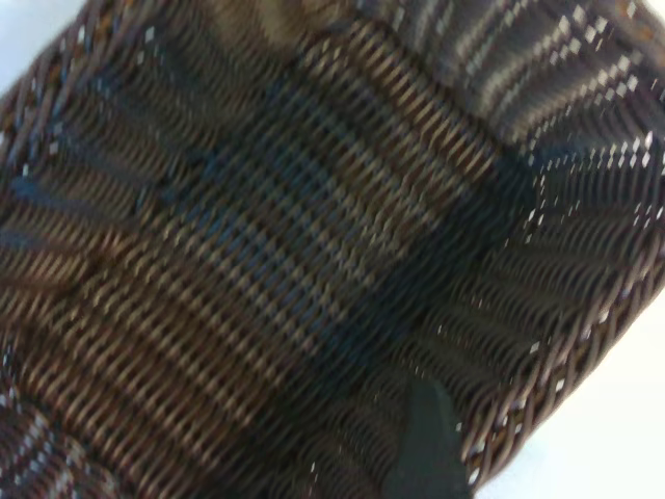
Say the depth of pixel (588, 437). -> 222 millimeters
